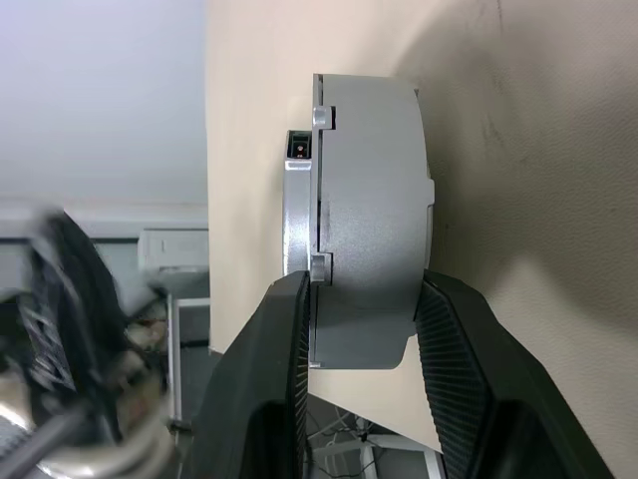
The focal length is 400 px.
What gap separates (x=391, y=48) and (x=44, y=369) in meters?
0.183

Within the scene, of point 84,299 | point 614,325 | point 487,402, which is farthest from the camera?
point 84,299

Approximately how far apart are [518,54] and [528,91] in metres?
0.012

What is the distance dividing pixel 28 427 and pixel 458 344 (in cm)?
15.9

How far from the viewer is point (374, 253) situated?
0.087 meters

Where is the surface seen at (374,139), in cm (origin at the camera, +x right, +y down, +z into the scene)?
(1.5, -2.3, 9.2)

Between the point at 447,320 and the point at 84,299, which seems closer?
the point at 447,320

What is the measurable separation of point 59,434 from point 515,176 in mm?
174

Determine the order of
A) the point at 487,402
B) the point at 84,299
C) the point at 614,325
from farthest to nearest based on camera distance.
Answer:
the point at 84,299 → the point at 614,325 → the point at 487,402

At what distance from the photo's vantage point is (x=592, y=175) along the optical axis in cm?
8.7

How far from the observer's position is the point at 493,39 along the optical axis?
11.3 centimetres

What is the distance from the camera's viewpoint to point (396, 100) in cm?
9.8

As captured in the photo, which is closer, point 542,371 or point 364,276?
point 542,371

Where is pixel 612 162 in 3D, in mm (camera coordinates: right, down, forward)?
(65, -16, 84)

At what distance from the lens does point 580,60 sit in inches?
3.54

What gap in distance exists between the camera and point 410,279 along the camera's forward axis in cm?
8.8

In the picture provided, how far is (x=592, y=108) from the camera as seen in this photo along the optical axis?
0.287 feet

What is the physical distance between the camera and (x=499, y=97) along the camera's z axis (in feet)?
0.368

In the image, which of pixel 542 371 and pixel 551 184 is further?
pixel 551 184

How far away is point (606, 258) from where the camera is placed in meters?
0.085

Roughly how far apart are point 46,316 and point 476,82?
158mm

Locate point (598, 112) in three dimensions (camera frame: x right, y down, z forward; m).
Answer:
(0.064, -0.028, 0.086)

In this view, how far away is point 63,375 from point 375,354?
114 mm
